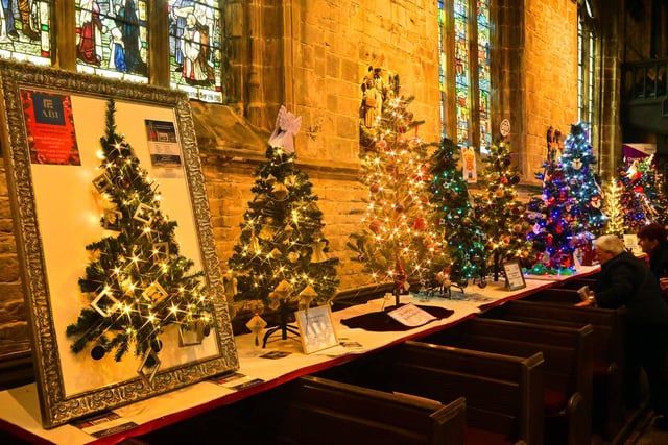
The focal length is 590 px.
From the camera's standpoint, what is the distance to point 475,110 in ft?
28.5

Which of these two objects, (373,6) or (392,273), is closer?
(392,273)

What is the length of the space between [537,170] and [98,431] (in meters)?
8.68

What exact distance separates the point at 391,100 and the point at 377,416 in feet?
9.27

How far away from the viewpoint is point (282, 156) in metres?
3.53

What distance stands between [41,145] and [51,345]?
81 centimetres

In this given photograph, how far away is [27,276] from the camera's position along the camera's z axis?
2248mm

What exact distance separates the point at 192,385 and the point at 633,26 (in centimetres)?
1513

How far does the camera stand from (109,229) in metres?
2.54

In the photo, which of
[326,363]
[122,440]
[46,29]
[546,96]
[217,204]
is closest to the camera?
[122,440]

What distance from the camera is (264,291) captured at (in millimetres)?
3404

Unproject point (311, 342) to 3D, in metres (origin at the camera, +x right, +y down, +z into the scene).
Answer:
(-0.13, 0.68, 3.34)

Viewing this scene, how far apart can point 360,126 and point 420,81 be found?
1.23m

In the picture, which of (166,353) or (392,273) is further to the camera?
(392,273)

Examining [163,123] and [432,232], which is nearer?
[163,123]

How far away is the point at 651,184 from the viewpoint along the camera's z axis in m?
10.7

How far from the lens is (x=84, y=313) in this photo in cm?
235

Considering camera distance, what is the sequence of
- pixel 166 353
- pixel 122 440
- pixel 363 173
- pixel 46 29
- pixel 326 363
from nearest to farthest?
pixel 122 440
pixel 166 353
pixel 326 363
pixel 46 29
pixel 363 173

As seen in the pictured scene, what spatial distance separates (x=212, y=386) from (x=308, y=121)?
3043mm

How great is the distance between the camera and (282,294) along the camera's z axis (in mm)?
3398

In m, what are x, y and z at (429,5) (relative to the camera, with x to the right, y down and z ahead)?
(1.13, -2.58, 7.01)

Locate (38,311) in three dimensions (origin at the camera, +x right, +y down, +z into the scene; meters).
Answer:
(-1.12, 0.34, 2.24)

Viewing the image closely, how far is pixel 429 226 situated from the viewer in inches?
190
